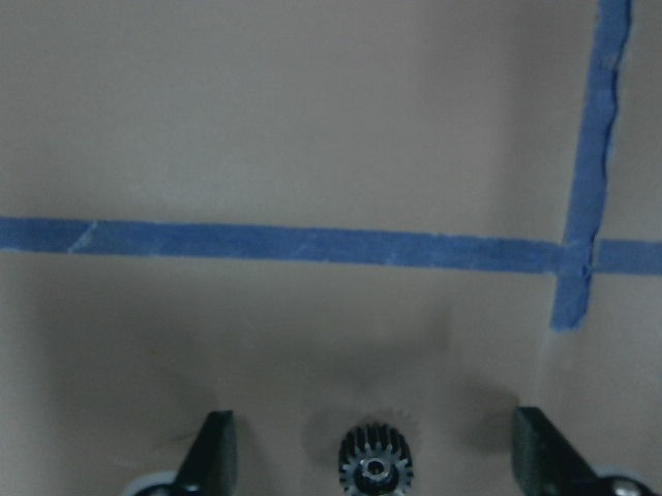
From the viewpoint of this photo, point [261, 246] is five inches away.
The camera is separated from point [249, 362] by six inches.
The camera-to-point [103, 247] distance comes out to five inches.
